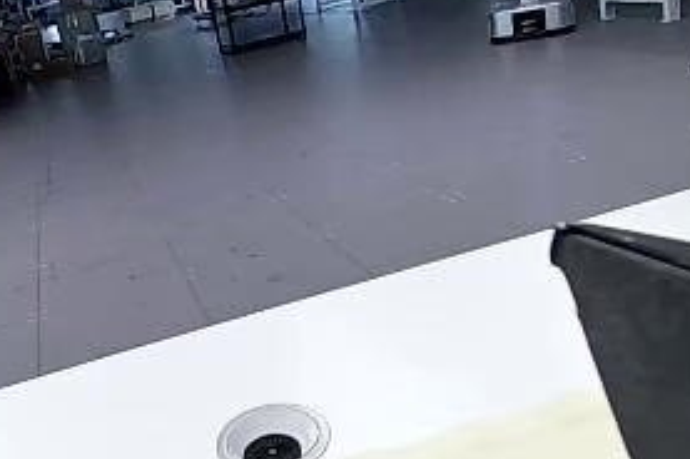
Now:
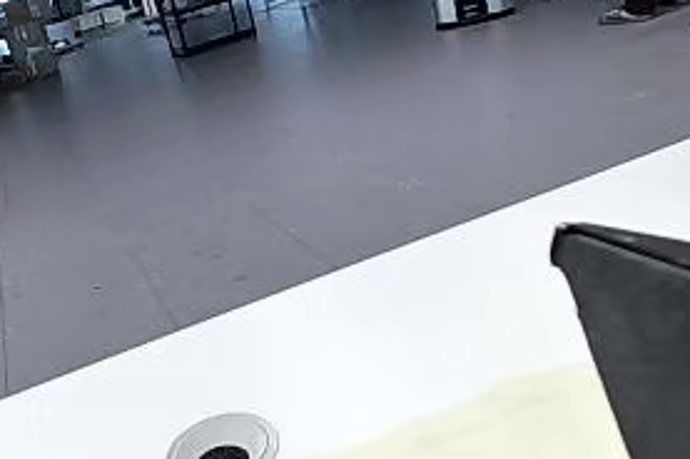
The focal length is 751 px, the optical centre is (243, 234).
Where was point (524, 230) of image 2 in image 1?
hidden
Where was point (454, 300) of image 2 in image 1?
[510, 310]
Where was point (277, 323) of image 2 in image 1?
[329, 319]
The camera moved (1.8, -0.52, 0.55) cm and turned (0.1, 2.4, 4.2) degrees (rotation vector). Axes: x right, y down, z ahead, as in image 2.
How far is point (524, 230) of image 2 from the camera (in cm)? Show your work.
Same point in image 1: hidden, so can't triangulate
Depth ≈ 54.5 cm
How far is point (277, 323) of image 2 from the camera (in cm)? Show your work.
Same point in image 1: (329, 319)
Lens distortion: small
Corrected for the turn = (329, 319) rotated by (-0.1, -2.4, -4.2) degrees = (303, 315)
Parallax in x = 303 − 277 = 26 px
Pixels from centre = 303 − 243 = 60 px
Depth = (focal length × move right − pixels from centre × move ahead) ÷ parallax = (751 × 1.8 − 60 × 0.55) ÷ 26 = (1351.8 − 33) ÷ 26 = 1318.8 ÷ 26 = 50.7 cm
